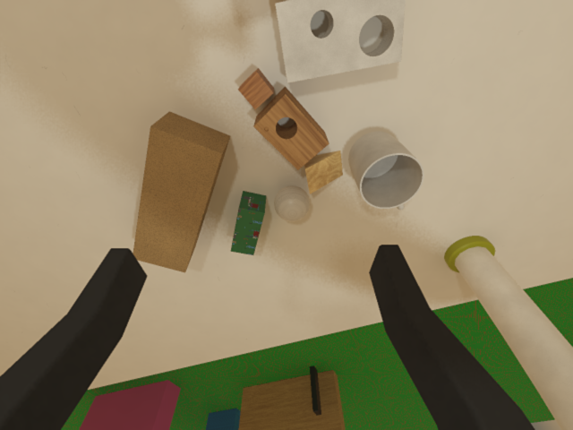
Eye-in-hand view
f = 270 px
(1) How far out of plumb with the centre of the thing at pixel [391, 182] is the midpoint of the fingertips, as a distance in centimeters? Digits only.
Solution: 19
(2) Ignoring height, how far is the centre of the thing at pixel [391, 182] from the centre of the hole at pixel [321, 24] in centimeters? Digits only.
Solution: 20
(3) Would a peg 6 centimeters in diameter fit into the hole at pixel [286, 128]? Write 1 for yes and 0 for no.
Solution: 0
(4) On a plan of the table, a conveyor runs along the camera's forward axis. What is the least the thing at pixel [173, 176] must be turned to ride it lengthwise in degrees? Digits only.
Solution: 24
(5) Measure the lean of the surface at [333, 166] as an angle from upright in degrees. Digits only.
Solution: 55
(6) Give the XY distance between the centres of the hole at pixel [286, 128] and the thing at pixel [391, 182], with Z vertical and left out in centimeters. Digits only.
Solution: 15
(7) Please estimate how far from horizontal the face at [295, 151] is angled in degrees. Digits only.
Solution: 0
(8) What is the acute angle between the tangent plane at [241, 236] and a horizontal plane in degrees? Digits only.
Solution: 0
